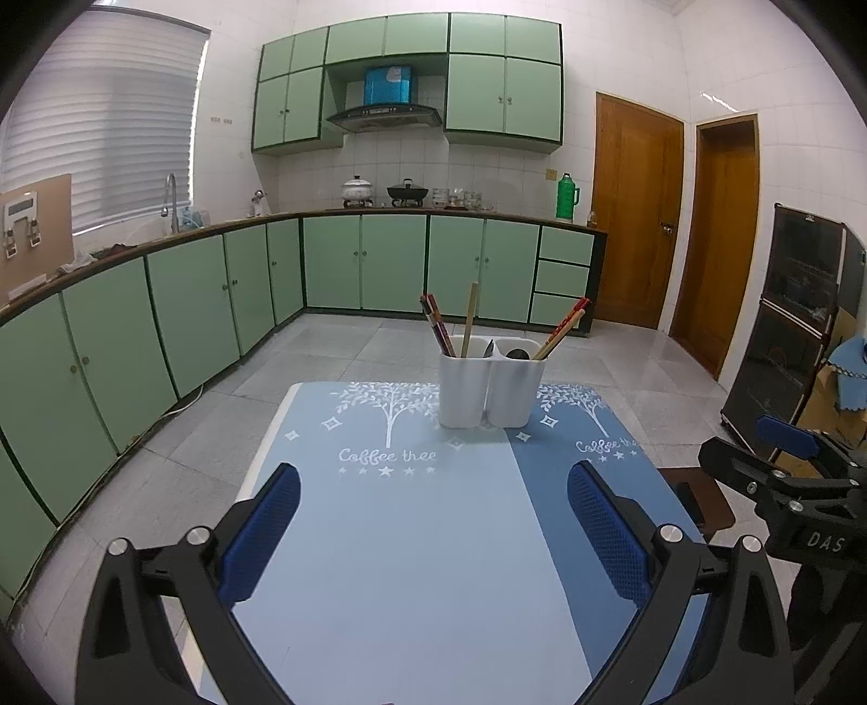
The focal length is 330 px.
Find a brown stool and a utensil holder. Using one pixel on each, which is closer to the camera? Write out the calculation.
Brown stool: at (697, 491), depth ~ 67.4 cm
Utensil holder: at (513, 385), depth ~ 46.0 cm
Compare the depths: 46.0 < 67.4
Closer: utensil holder
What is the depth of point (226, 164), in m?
1.756
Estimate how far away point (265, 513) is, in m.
0.083
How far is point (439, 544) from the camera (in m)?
0.319
